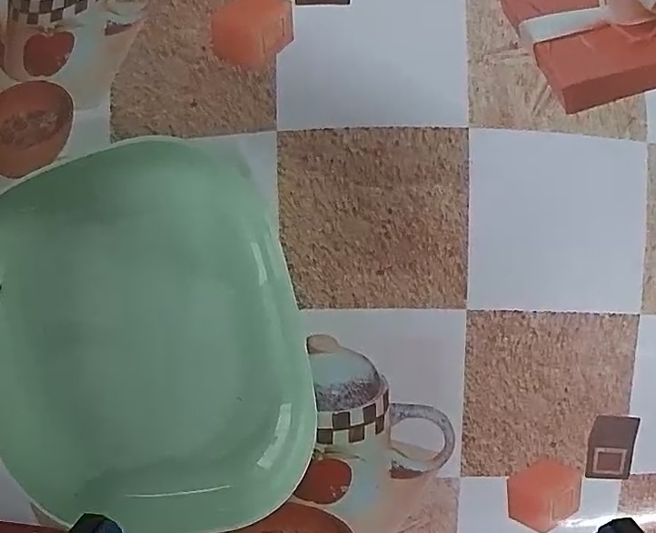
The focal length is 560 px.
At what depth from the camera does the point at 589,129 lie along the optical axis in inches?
6.88

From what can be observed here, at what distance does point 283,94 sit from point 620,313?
0.140m

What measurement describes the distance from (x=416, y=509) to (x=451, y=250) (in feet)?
0.330

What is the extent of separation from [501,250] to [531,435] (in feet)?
0.227

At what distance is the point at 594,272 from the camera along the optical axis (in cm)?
18.1

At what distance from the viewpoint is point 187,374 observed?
0.678ft

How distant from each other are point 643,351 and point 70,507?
0.236 m

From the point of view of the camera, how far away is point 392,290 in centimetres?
19.4

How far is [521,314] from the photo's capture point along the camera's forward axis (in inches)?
7.37

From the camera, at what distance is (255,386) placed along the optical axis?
0.666 ft

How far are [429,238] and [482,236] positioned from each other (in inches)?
0.72

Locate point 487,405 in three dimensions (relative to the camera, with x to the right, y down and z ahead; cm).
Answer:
(5.7, 4.9, 19.3)

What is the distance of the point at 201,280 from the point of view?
0.662 feet

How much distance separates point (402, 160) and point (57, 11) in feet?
0.508

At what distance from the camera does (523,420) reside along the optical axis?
19.2 cm

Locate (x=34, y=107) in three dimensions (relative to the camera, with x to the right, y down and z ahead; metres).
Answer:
(-0.121, -0.070, 0.206)

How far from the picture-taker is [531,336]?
187 mm

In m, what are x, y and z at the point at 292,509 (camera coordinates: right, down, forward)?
(-0.015, 0.096, 0.211)
